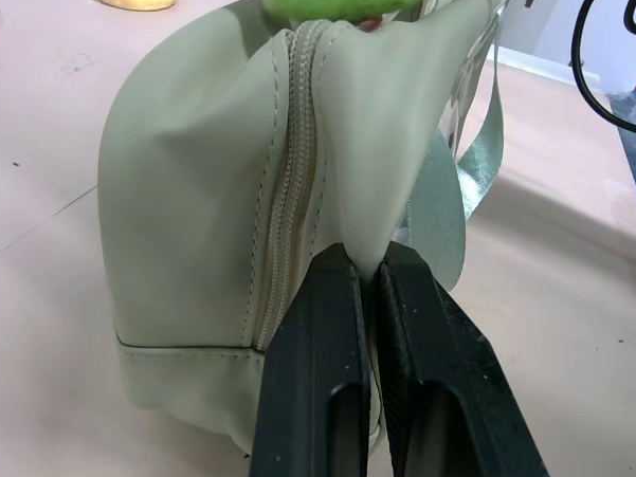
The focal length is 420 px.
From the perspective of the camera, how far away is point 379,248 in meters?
0.083

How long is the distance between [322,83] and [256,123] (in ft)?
0.056

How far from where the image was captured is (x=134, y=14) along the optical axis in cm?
49.1

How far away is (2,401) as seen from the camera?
17.0 cm

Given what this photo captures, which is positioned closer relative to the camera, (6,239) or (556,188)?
(6,239)

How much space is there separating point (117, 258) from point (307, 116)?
0.203 ft

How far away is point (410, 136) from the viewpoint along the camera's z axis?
0.089 meters

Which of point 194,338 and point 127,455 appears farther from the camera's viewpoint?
point 127,455

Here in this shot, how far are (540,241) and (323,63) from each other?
0.273 m

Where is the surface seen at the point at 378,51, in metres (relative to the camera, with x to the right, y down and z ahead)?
(0.014, -0.043, 0.094)

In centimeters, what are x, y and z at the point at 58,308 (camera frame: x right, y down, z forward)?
(-12.7, 3.4, 20.4)

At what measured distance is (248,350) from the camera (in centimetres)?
11.8

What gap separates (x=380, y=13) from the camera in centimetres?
11.0

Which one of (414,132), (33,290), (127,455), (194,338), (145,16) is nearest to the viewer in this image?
(414,132)

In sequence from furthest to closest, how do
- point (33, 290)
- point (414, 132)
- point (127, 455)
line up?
point (33, 290), point (127, 455), point (414, 132)

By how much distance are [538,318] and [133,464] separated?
0.227 metres

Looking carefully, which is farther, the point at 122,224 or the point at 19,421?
the point at 19,421

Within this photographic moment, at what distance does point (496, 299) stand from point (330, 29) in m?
0.213

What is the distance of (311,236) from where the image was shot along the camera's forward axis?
0.339ft

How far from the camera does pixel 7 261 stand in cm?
21.8

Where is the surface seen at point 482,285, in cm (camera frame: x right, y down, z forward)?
(10.5, 3.0, 26.3)

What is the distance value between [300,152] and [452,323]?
52 millimetres

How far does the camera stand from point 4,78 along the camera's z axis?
0.342m
